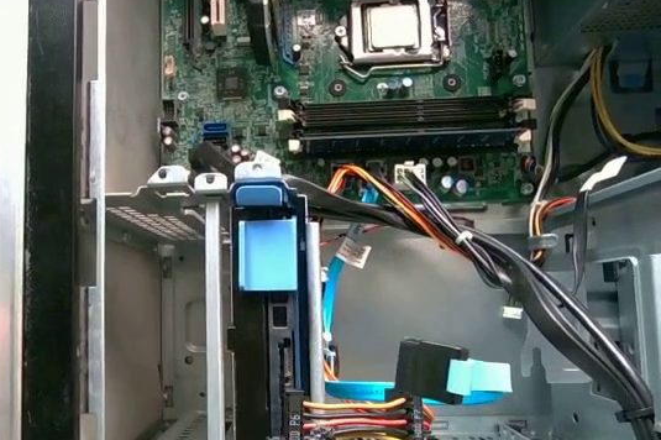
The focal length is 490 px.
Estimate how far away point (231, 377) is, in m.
0.185
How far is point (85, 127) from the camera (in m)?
0.178
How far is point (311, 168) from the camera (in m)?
0.323
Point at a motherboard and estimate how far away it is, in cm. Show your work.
Pixel: (391, 67)
Opposite edges: (163, 84), (530, 84)
Apparent size = 530 - 163 = 367 px
Real size ~ 24.6 cm
Depth = focal length * real size / apparent size = 490 * 24.6 / 367 = 32.8 cm
